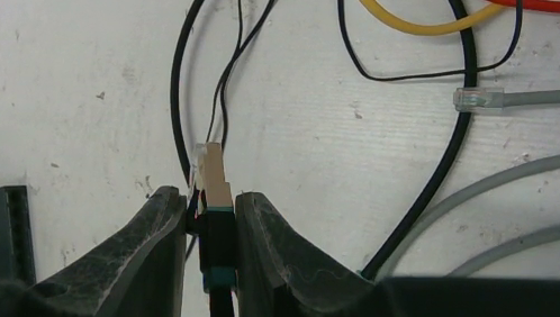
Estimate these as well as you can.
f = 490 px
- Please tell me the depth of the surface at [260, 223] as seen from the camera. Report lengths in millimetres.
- Approx. 110 millimeters.
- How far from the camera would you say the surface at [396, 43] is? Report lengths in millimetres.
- Approx. 298 millimeters.
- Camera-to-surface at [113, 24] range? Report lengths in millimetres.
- Approx. 414 millimeters.
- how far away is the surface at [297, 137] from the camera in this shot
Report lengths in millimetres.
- Approx. 329 millimeters.
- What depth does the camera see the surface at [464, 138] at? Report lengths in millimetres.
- Approx. 281 millimeters.
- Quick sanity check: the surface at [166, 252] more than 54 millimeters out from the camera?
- Yes.
